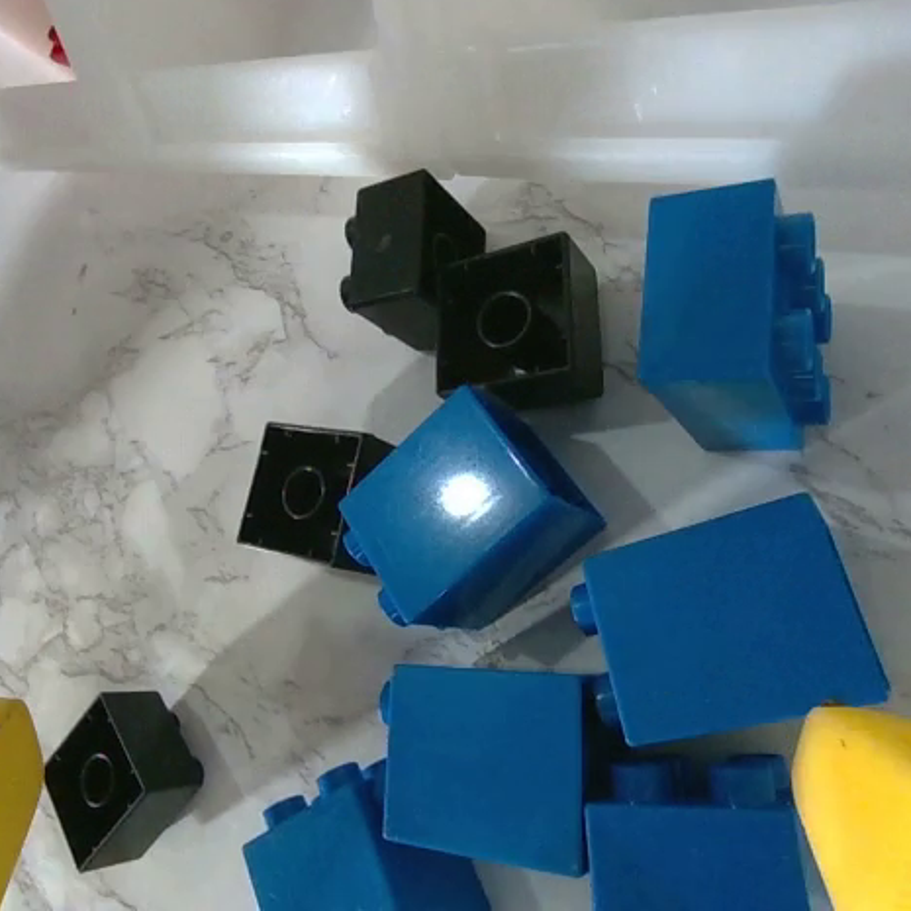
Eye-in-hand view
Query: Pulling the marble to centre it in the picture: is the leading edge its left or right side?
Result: right
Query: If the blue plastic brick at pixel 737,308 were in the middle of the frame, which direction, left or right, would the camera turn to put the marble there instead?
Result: left
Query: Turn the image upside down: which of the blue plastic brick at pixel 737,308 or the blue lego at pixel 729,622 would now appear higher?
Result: the blue lego
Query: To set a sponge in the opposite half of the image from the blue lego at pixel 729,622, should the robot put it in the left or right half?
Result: left
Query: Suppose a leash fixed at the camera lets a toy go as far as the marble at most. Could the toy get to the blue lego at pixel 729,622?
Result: yes
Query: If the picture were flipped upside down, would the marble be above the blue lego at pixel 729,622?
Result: no
